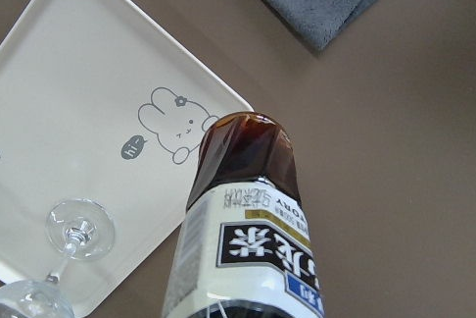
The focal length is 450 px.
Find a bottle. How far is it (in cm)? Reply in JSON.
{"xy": [243, 304], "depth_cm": 14.1}
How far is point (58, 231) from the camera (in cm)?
45.4
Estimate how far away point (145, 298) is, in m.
0.48
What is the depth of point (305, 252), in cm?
16.9
